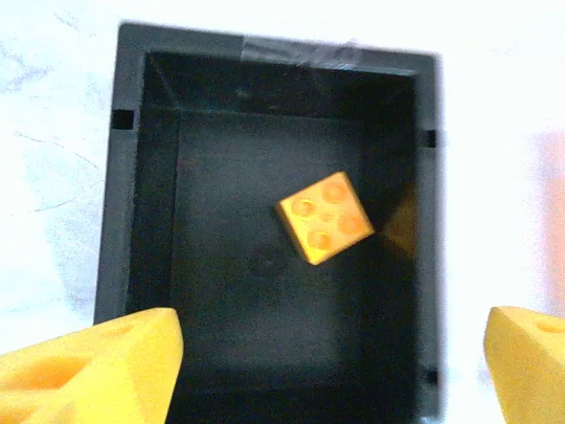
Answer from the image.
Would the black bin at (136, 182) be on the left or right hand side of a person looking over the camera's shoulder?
left
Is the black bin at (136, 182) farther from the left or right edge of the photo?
right
